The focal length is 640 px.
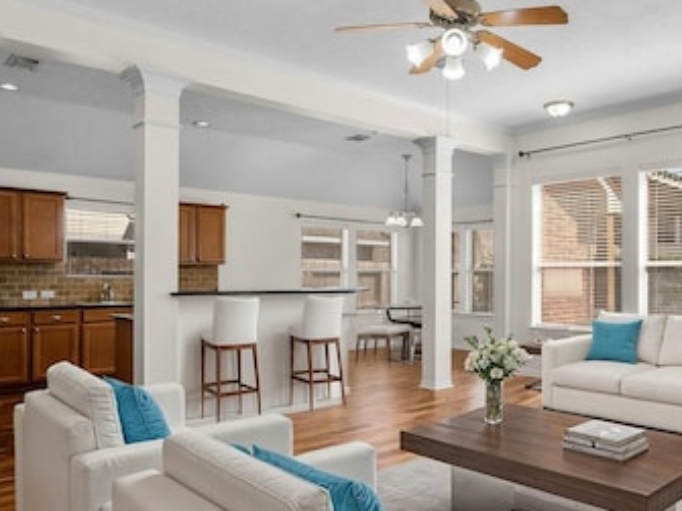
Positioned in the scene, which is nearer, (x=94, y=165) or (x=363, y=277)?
(x=94, y=165)

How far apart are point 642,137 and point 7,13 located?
17.4 ft

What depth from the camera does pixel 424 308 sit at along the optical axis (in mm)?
6682

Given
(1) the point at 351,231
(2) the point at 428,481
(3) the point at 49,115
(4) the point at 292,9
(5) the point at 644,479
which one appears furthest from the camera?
(1) the point at 351,231

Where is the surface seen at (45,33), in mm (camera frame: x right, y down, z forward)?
(-1808, -1386, 4436)

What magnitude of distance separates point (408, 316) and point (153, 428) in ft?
25.2

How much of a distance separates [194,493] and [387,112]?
16.4ft

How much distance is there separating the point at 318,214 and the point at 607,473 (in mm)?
7720

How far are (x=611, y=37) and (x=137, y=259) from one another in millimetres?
3784

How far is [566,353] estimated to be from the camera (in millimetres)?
5149

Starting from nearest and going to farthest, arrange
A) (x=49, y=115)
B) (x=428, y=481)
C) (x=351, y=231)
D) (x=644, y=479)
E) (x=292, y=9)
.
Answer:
(x=644, y=479), (x=428, y=481), (x=292, y=9), (x=49, y=115), (x=351, y=231)

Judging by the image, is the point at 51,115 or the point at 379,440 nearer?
the point at 379,440

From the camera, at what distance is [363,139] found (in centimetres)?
778

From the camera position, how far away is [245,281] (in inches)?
365

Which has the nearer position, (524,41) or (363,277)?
(524,41)

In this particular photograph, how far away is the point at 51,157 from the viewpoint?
7.68 m

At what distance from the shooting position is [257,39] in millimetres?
4892

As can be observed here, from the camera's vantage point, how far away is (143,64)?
479 centimetres

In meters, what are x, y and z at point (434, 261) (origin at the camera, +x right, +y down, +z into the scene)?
(1.00, 0.07, 6.55)

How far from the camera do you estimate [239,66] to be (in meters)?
5.24

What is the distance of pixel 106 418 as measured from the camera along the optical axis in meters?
2.55

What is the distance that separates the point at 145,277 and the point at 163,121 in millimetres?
1132

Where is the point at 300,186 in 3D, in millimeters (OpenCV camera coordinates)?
(-523, -976, 9355)
